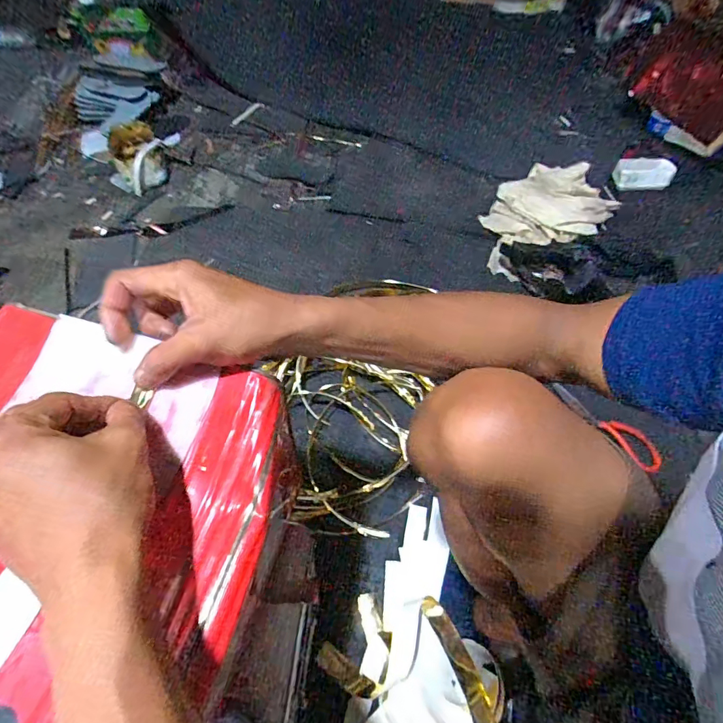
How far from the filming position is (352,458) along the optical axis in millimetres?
767

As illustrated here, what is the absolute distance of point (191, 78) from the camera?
4.498 feet

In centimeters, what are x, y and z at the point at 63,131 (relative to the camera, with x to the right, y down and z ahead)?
(-89.1, -68.7, 130.2)

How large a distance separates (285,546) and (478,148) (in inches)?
35.44

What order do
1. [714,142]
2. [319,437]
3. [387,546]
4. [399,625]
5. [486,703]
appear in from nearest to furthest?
[486,703], [399,625], [387,546], [319,437], [714,142]

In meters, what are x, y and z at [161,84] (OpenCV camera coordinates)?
(-0.640, -0.884, 1.390)

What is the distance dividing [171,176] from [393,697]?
4.095ft

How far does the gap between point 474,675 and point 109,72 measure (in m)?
1.773

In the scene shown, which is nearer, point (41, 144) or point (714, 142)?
point (714, 142)

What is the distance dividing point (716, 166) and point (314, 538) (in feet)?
3.984

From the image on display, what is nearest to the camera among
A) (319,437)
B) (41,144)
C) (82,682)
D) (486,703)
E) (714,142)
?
(82,682)

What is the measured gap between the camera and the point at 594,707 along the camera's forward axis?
0.373 m

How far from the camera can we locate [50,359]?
0.312 m

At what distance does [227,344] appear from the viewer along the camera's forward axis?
0.286 m

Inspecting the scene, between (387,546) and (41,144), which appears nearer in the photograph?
(387,546)

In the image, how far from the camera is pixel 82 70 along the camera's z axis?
135.6cm

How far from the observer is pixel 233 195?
1.192 m

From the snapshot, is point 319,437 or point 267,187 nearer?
point 319,437

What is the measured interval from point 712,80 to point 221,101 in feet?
4.264

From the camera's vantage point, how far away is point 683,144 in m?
1.136

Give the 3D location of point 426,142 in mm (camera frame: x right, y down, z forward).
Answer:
(140, -470, 936)

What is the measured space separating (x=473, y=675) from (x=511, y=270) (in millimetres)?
744

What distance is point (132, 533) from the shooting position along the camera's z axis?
0.691 ft
